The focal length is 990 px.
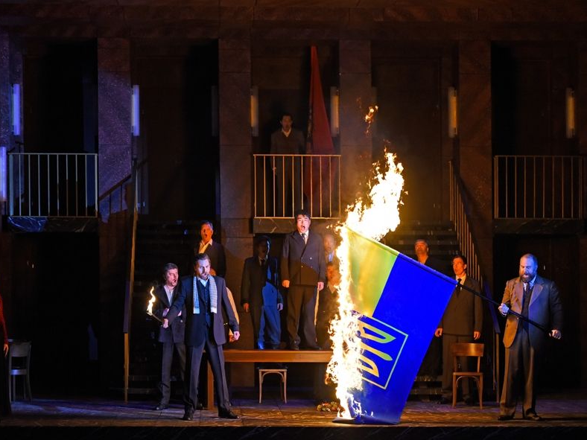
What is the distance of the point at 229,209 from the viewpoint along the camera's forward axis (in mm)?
16148

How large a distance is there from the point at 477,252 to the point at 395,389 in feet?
15.3

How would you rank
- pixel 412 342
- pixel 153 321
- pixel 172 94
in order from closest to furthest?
pixel 412 342
pixel 153 321
pixel 172 94

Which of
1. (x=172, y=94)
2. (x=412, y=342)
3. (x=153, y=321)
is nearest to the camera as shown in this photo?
(x=412, y=342)

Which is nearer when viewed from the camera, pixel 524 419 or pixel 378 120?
pixel 524 419

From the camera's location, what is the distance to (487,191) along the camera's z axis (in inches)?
645

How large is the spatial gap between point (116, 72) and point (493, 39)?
6264mm

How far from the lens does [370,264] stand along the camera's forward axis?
1071 centimetres

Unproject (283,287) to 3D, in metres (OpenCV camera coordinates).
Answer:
(-0.15, 1.01, 14.87)

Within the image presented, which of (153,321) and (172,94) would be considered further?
(172,94)

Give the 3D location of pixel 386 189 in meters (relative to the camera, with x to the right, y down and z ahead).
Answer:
(1.59, -0.53, 17.09)

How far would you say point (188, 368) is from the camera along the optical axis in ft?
39.3

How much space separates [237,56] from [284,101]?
167cm

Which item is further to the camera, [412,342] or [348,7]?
[348,7]

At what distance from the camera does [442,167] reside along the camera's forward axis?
57.9 ft

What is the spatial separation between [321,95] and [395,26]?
5.74ft

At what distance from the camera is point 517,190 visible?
17.5 metres

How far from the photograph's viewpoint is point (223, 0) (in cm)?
1544

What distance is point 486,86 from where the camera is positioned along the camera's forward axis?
1654 cm

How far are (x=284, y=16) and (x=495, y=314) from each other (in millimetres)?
5800

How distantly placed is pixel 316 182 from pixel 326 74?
2.03 m

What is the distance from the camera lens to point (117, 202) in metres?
16.0

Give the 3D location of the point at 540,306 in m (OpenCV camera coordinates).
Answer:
(2.93, 1.03, 11.82)
